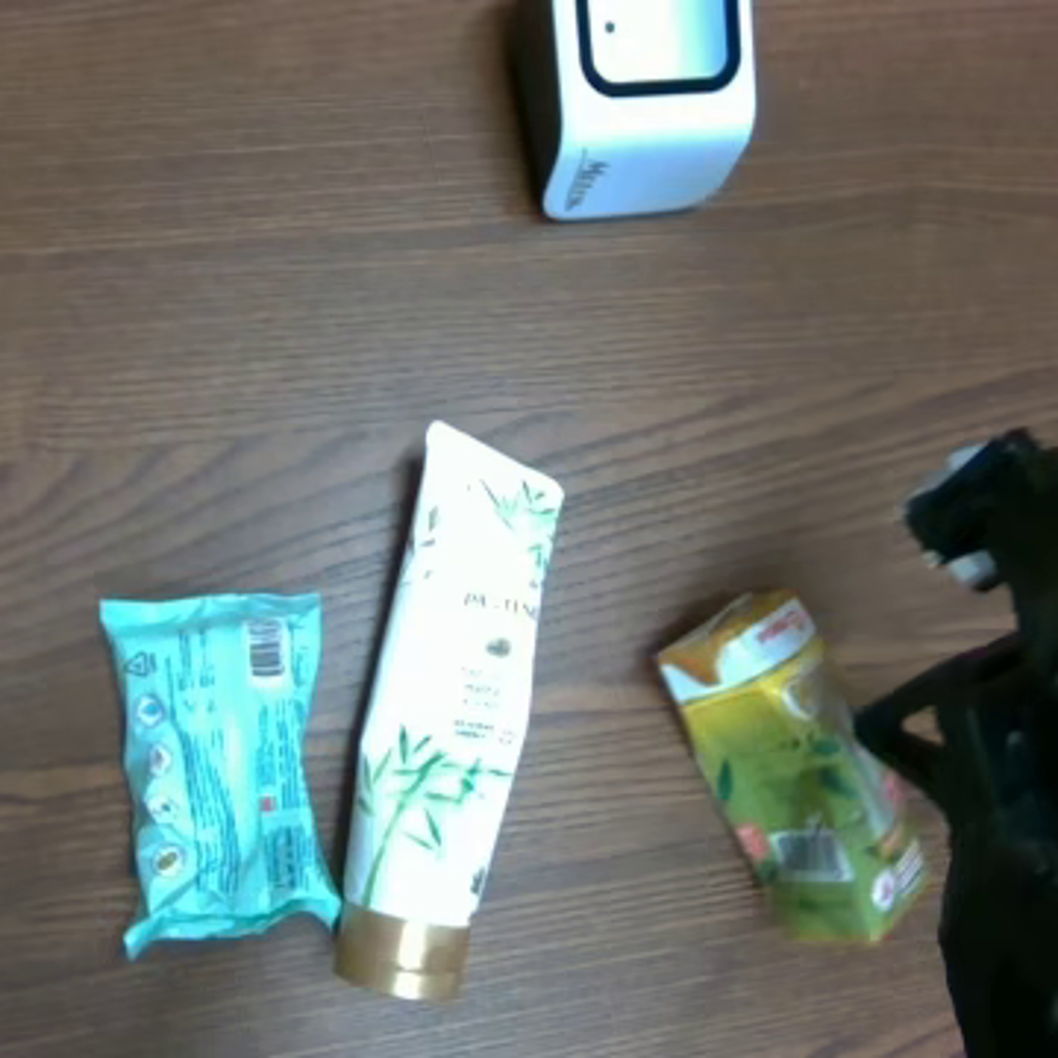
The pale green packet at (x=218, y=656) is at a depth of 36.5cm.
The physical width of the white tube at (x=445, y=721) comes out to 6.0cm.
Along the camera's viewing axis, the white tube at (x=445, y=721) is 36.4cm out.
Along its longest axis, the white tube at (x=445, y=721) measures 20.8cm.
